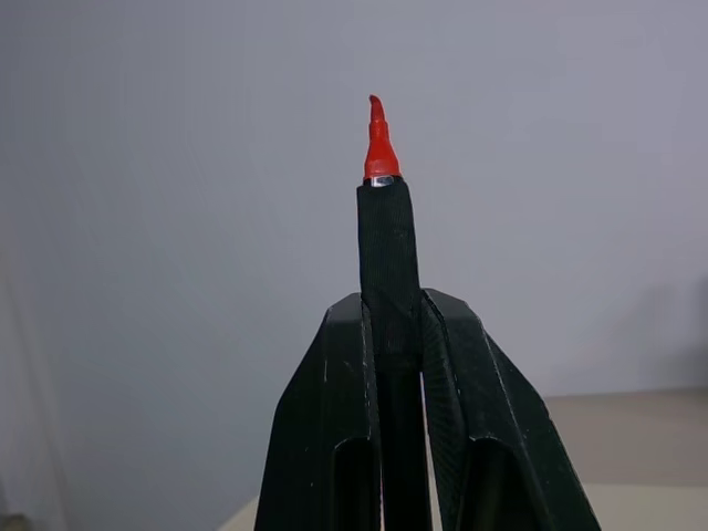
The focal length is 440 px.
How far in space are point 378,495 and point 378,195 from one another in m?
0.063

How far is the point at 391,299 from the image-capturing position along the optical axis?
0.306 feet

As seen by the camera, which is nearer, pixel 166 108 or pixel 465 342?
pixel 465 342

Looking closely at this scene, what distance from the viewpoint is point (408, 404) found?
0.287 feet

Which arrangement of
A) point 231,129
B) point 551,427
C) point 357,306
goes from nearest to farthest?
point 551,427 < point 357,306 < point 231,129

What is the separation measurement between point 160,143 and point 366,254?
0.788 m

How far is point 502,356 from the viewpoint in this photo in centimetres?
7.2

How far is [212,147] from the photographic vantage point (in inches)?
29.27

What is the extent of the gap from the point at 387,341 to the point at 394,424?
0.054 ft

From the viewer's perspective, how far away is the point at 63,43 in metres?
0.816

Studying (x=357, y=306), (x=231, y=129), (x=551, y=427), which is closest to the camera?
(x=551, y=427)

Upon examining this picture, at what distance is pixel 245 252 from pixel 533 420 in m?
0.715

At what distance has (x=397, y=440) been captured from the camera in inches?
3.43

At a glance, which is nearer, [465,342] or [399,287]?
[465,342]

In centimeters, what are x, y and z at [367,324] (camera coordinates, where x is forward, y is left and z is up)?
(8.4, -0.2, -1.1)

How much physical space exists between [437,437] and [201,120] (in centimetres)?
78.1

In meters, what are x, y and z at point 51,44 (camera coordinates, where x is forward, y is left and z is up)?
(0.828, 0.584, 0.427)

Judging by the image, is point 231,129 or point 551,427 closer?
point 551,427

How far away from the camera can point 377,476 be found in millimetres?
62

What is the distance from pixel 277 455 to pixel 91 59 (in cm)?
97.0

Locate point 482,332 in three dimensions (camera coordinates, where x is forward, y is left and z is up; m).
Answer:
(0.076, -0.022, -0.012)

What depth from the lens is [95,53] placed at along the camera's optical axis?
2.600 feet

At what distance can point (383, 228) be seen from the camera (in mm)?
100
